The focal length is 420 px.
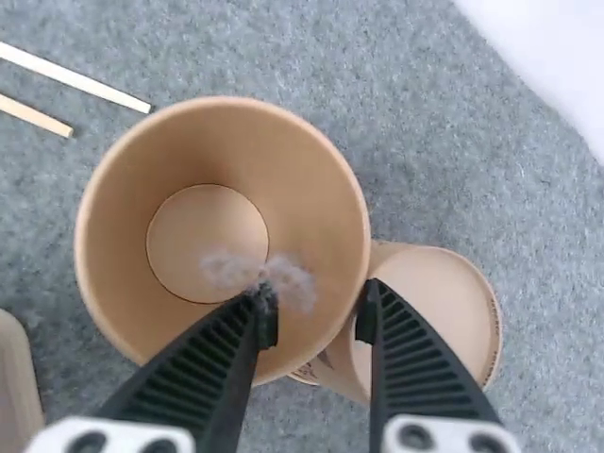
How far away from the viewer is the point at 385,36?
0.22 m

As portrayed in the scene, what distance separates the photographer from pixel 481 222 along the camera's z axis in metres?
0.23

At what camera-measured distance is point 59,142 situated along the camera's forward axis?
0.558 ft

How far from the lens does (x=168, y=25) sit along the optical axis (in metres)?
0.18

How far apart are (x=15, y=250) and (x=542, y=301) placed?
0.848 feet

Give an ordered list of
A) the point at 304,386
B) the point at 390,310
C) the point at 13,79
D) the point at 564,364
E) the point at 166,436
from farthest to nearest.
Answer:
the point at 564,364, the point at 304,386, the point at 13,79, the point at 390,310, the point at 166,436

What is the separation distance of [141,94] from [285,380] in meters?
0.14

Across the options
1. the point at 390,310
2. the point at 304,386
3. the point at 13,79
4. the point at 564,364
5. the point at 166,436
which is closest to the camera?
the point at 166,436

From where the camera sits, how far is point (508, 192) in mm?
236

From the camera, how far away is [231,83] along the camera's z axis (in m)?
0.19

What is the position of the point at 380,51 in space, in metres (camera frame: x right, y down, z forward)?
(0.035, -0.088, 0.215)

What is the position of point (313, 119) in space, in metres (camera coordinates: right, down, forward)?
(0.002, -0.051, 0.202)

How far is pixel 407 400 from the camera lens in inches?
3.42

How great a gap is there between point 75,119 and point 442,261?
6.03 inches

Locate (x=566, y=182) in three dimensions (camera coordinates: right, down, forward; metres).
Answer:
(0.150, -0.026, 0.250)

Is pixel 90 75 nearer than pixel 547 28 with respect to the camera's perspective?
Yes

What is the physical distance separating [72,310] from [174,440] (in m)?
0.12

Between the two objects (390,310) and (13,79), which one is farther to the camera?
(13,79)

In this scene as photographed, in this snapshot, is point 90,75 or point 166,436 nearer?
point 166,436

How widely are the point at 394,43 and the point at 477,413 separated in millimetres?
188

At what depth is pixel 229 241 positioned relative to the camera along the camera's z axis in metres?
0.18

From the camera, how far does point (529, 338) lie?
238mm

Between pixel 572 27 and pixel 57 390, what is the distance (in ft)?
0.99
